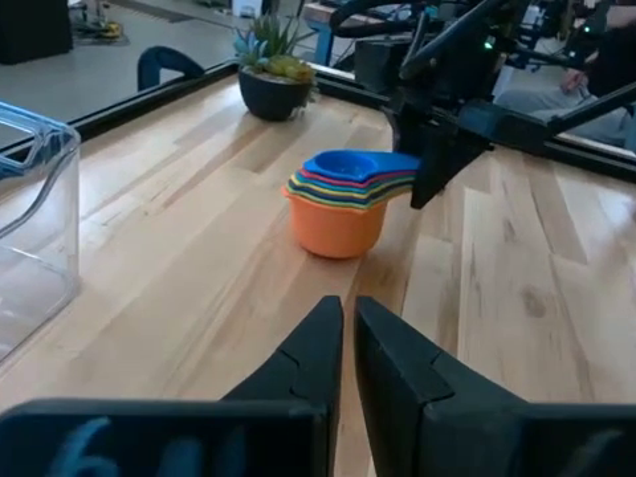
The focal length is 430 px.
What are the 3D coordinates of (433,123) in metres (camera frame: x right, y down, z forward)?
(0.091, -0.090, 0.339)

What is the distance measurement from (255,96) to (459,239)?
327 mm

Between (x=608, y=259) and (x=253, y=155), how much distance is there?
411 millimetres

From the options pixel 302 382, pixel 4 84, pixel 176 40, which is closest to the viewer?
pixel 302 382

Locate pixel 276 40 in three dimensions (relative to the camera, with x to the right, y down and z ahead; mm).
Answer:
(-56, -265, 573)

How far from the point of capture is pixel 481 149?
0.346 m

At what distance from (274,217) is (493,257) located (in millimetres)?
217

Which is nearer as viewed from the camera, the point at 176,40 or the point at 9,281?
the point at 9,281

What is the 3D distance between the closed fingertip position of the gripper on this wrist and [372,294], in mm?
238

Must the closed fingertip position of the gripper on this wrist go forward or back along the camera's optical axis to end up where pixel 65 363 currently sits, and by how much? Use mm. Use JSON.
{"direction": "forward", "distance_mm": 133}

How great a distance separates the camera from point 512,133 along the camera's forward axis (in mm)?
288

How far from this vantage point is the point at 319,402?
58mm

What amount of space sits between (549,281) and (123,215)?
392 mm

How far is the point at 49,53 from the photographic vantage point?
3.030 m

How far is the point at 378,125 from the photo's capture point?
67.8 centimetres

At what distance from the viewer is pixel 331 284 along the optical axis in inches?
13.58

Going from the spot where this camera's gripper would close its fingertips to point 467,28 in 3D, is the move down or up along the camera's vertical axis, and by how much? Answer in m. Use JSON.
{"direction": "up", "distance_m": 0.166}

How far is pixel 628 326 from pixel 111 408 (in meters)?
0.445

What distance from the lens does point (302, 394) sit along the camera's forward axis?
6.0 cm

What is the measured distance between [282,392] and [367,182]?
0.284 metres

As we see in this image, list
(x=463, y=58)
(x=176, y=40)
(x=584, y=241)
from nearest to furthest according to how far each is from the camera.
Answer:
(x=463, y=58), (x=584, y=241), (x=176, y=40)

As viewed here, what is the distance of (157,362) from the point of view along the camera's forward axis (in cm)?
25.5

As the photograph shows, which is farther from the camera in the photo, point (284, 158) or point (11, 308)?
point (284, 158)

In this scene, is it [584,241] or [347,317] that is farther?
[584,241]

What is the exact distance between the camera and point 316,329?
0.084m

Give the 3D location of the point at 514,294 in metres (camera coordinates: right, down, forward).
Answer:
(0.173, 0.050, 0.377)

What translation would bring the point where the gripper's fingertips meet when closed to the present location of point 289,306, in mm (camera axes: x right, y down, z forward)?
(-30, 30, 205)
